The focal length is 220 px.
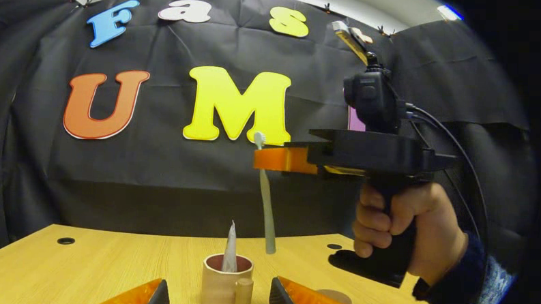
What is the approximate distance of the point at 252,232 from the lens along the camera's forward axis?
69.2 centimetres

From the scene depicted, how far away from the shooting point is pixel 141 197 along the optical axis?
1.867 feet

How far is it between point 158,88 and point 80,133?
0.316 metres

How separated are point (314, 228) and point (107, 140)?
79.6 cm

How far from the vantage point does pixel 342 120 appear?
0.885 meters

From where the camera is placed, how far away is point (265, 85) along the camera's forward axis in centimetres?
76.9

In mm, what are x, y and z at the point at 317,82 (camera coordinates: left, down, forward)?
(-209, -336, 877)

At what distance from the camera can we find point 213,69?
707 millimetres

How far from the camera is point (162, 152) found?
613mm

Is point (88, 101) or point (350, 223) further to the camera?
point (350, 223)

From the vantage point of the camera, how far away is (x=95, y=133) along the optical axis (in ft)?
1.746

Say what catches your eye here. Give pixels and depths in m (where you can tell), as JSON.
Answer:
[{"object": "pale toothbrush", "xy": [267, 209]}, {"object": "wooden desktop", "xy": [61, 277]}, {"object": "round coaster", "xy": [338, 296]}, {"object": "white toothpaste tube", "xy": [230, 250]}, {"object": "tan cup", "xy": [220, 291], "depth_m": 0.248}]

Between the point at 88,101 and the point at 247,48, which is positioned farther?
the point at 247,48

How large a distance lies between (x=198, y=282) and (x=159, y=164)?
418 mm

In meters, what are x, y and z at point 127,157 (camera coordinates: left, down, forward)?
(0.430, 0.003, 0.565)

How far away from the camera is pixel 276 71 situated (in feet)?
2.598

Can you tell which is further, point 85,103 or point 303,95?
point 303,95

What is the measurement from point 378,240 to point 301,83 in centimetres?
77.8
